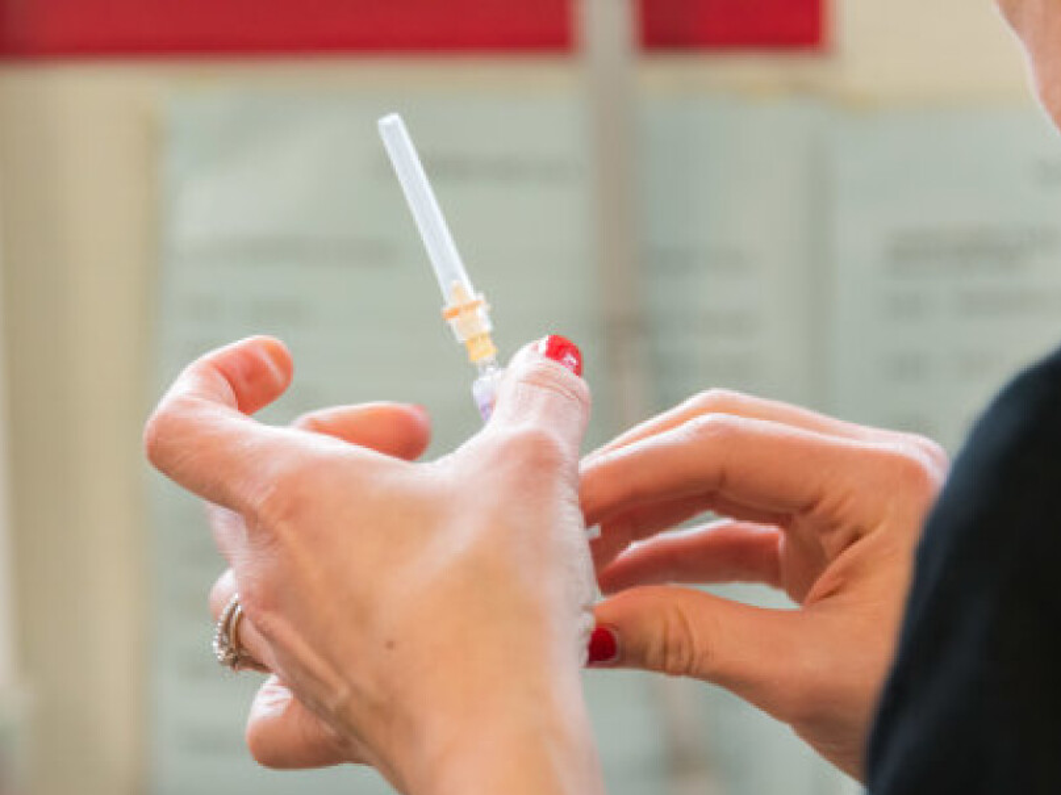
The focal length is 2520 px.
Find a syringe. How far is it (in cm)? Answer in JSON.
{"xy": [447, 266], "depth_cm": 58.1}
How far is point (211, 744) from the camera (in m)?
1.012
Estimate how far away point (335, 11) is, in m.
0.982
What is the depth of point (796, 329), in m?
0.990
